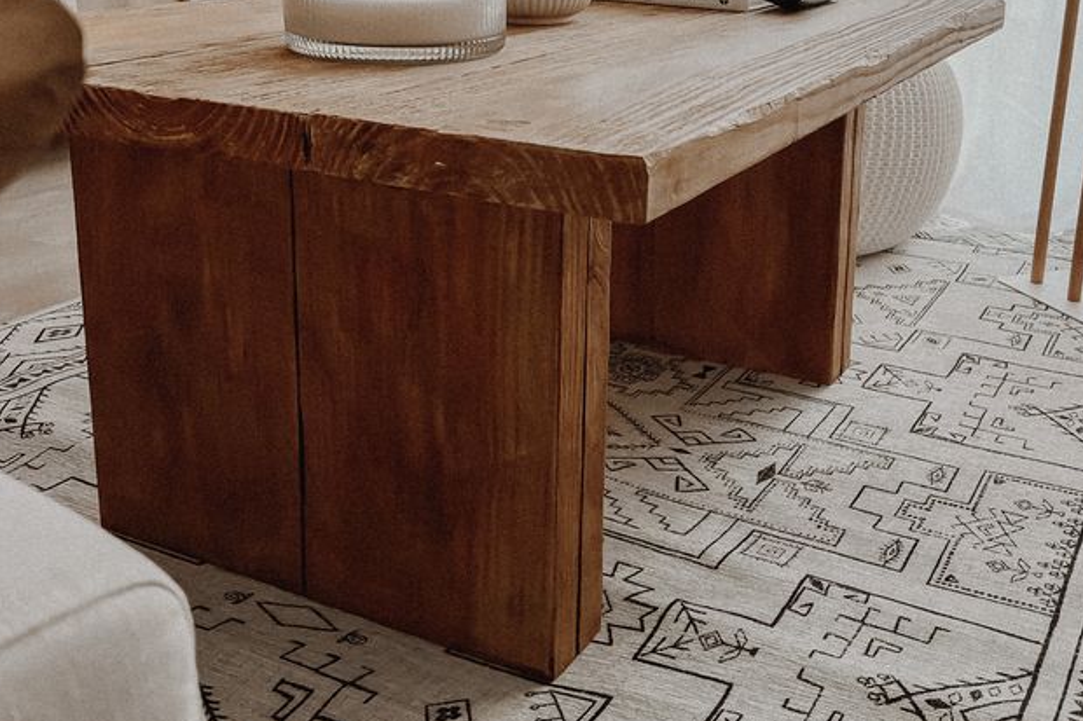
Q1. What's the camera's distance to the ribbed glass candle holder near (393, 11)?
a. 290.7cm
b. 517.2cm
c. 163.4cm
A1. c

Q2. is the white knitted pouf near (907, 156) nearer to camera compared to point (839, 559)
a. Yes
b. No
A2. b

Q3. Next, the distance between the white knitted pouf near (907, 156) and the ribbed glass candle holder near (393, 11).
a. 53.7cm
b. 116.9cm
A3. b

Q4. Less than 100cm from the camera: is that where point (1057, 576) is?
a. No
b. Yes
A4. a

